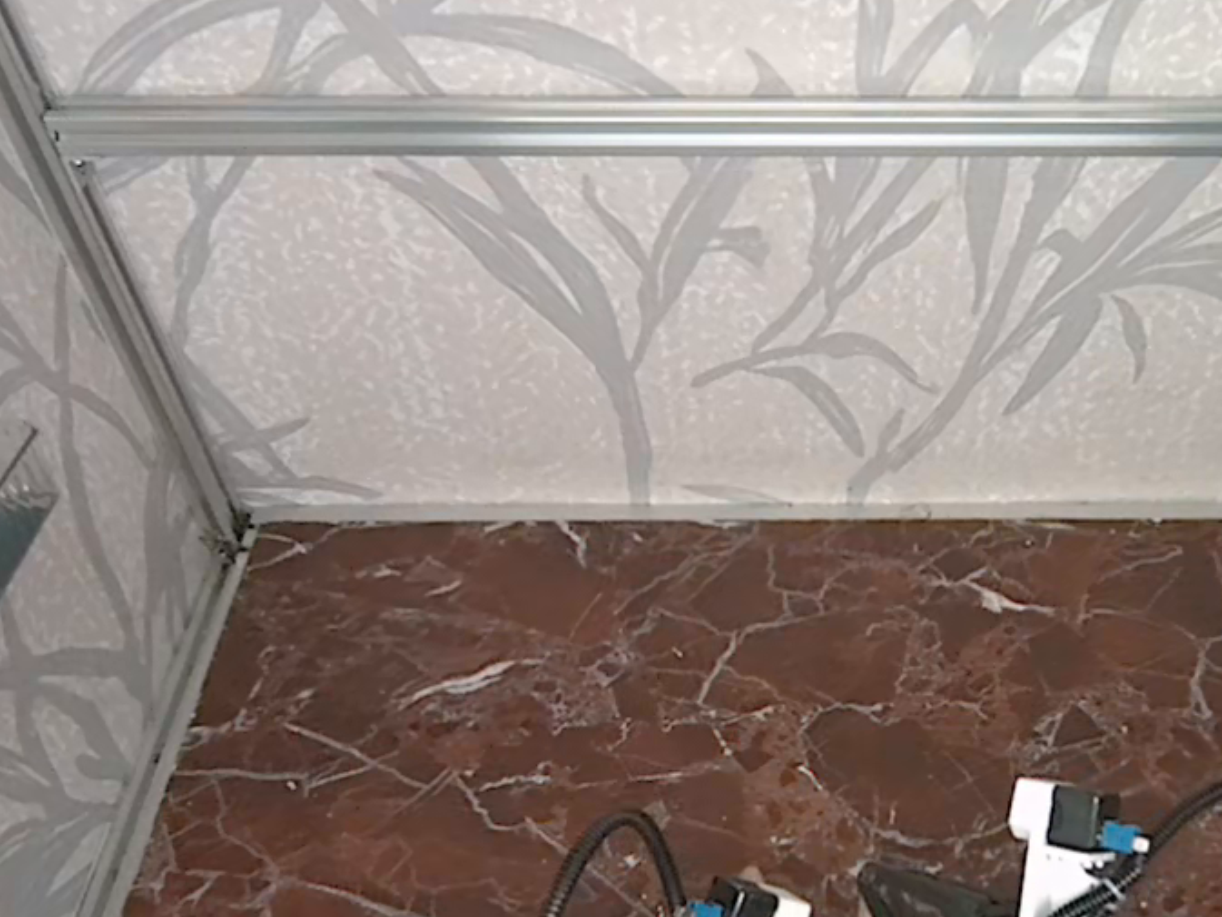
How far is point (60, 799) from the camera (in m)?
1.026
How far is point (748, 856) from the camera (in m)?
1.010
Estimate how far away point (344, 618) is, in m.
1.167
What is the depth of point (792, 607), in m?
1.175
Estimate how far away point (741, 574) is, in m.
1.201
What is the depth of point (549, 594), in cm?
118.5
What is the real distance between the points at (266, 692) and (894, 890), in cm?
64.0
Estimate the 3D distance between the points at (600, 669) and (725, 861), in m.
0.217
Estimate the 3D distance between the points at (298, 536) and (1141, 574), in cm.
77.0
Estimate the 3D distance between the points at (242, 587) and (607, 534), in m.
0.327
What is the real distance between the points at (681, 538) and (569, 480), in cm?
12.8
